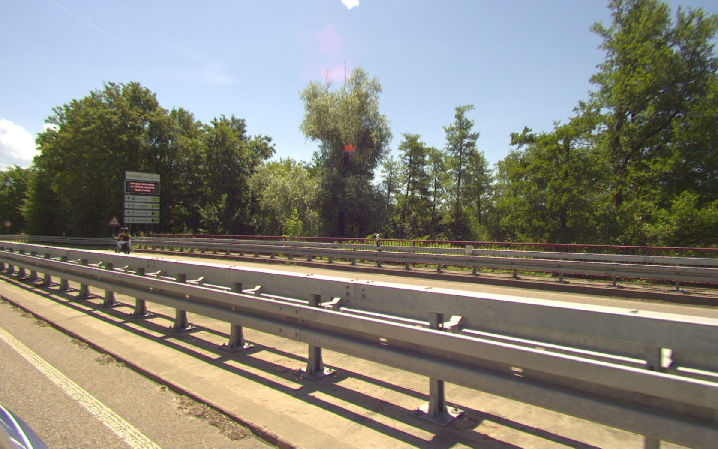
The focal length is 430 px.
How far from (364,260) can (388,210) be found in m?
18.4

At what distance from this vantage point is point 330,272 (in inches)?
675

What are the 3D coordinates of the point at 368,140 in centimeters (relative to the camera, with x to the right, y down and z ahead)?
(81, -676, 3541)

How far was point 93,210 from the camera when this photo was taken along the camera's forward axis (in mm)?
41517

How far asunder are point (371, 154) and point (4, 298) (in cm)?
2936

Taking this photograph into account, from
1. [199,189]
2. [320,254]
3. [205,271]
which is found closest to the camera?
[205,271]

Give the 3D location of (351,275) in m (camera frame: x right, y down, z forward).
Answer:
(-0.28, 1.89, 16.35)

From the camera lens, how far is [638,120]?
2533cm

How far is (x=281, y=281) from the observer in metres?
13.3

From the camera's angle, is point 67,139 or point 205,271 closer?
point 205,271

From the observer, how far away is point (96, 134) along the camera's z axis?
4030cm

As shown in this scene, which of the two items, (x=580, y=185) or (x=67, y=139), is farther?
(x=67, y=139)

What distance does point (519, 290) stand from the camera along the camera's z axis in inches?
477

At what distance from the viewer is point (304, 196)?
33.3m

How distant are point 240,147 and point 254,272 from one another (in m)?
22.0

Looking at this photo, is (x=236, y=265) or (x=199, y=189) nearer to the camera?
(x=236, y=265)

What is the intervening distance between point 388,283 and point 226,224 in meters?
24.2

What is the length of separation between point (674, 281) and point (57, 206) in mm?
62125

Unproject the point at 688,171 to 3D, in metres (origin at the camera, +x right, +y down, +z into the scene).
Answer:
(17.91, -2.82, 23.16)

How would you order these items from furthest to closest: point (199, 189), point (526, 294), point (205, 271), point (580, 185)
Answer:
point (199, 189), point (580, 185), point (205, 271), point (526, 294)

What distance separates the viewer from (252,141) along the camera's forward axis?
39745 millimetres

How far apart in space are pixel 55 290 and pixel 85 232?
3823 cm

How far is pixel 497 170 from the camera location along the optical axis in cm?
5041
